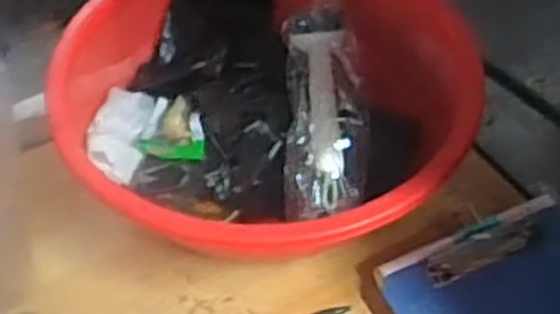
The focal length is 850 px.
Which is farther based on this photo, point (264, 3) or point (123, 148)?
point (264, 3)

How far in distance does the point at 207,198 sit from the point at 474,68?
0.29 metres

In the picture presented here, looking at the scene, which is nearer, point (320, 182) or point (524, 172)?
point (320, 182)

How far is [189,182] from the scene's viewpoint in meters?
0.84

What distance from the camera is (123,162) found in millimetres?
874

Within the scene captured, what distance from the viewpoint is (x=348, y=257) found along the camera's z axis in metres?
0.84

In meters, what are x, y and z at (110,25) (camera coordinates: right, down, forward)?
(-0.183, -0.142, 0.912)

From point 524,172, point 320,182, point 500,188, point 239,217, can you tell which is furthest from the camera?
point 524,172

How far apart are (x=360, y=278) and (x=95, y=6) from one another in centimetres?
39.7

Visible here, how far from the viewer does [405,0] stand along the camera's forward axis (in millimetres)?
920

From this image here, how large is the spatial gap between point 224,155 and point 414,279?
0.739 ft

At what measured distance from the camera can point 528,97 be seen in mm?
2198

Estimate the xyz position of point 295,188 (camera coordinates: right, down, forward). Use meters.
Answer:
(0.014, 0.029, 0.779)

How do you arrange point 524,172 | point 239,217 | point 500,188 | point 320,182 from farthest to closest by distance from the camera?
point 524,172 → point 500,188 → point 239,217 → point 320,182

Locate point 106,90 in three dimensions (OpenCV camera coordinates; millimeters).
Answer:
(-188, -72, 908)

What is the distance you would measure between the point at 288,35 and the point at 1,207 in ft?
1.20

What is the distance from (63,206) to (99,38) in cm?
18.4

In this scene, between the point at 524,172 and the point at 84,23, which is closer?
the point at 84,23

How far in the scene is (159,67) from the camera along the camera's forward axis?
95.8 cm

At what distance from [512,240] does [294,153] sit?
0.24 metres

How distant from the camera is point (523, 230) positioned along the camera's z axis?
84.5 centimetres

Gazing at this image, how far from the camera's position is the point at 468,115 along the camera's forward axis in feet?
2.58

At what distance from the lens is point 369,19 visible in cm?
95.7
